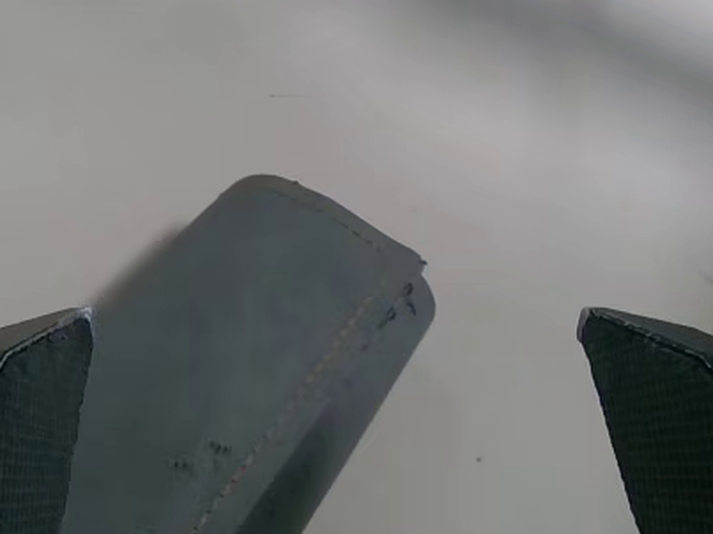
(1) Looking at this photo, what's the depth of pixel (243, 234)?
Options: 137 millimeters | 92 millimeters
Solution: 137 millimeters
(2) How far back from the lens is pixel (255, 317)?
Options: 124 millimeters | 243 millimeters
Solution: 124 millimeters
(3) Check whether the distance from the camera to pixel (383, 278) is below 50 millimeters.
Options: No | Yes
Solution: No
